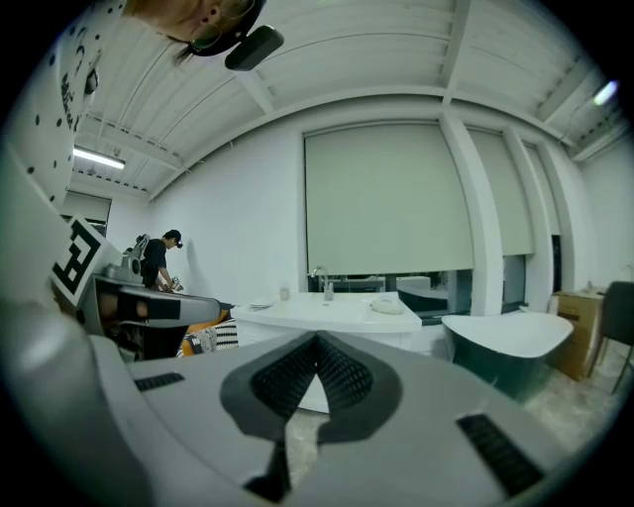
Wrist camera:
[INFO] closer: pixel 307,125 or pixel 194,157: pixel 307,125
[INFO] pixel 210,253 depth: 1.54 m
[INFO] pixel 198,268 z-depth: 1.60 m
